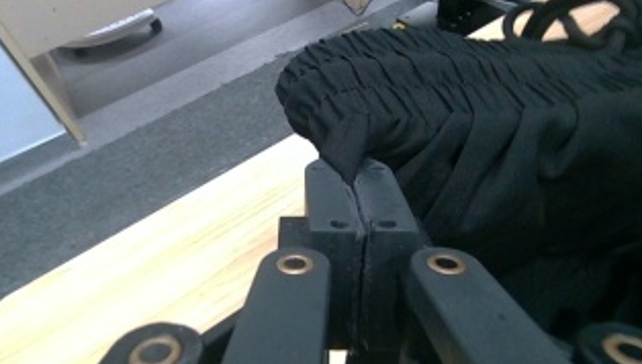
> Guess how far the point at <109, 50> is from the lens. Answer in m.
~1.72 metres
> Depth check: which is nearer the camera, the point at <72, 27> or the point at <72, 268>?
The point at <72, 268>
> Depth-wise, which is further back, the point at <140, 297> or the point at <1, 162>?
The point at <1, 162>
